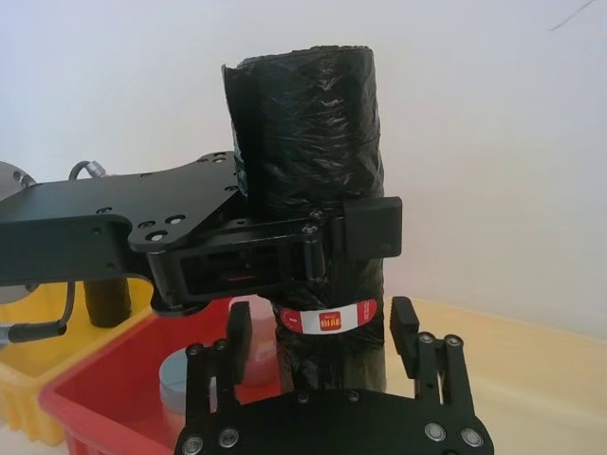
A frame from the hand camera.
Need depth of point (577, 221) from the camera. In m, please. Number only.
0.325
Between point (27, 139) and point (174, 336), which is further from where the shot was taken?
point (27, 139)
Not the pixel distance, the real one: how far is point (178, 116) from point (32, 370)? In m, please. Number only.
0.333
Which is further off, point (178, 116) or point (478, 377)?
point (178, 116)
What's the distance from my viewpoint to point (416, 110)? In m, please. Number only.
0.349
